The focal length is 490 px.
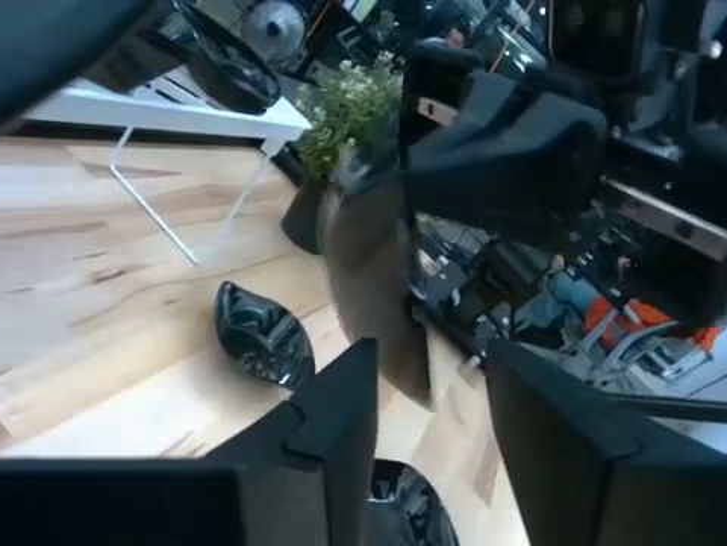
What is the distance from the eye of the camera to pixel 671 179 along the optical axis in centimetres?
14.8

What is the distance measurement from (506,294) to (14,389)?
0.527 metres

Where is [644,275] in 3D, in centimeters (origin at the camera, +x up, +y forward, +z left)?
(-0.1, 16.1, -9.6)

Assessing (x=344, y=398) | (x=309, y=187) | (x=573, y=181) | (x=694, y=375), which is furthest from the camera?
(x=694, y=375)

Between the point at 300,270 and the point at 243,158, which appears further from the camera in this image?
the point at 243,158

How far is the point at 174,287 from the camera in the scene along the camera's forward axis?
40.0 centimetres

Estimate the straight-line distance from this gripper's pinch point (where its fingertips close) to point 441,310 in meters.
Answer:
0.558

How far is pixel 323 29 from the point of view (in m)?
4.404

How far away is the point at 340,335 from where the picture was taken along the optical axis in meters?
0.502

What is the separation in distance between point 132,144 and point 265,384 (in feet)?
0.974

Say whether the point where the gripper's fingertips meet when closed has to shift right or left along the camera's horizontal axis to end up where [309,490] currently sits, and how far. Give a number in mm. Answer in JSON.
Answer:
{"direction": "left", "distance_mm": 22}

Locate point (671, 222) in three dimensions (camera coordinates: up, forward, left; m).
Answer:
(0.016, 0.147, -0.096)

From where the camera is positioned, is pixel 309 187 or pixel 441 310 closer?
pixel 309 187

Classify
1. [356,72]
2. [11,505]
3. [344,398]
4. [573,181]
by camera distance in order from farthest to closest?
[356,72] → [573,181] → [344,398] → [11,505]

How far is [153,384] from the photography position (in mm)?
322

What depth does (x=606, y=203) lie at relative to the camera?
16.6 centimetres

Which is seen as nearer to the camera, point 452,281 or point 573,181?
point 573,181

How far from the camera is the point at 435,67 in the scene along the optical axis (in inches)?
8.35

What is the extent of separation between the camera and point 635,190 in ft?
0.513

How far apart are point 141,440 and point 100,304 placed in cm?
10.5

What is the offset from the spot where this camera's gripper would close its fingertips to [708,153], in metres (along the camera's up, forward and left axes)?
(0.055, 0.030, -0.085)

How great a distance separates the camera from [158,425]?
0.998ft

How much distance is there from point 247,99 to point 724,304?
27.7 centimetres

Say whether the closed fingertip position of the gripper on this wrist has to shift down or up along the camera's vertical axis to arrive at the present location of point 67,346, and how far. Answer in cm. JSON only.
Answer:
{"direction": "down", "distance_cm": 2.4}

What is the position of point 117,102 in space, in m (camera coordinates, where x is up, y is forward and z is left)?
(0.075, 0.222, 0.108)

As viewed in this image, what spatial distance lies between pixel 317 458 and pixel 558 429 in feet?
0.117

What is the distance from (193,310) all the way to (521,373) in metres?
0.349
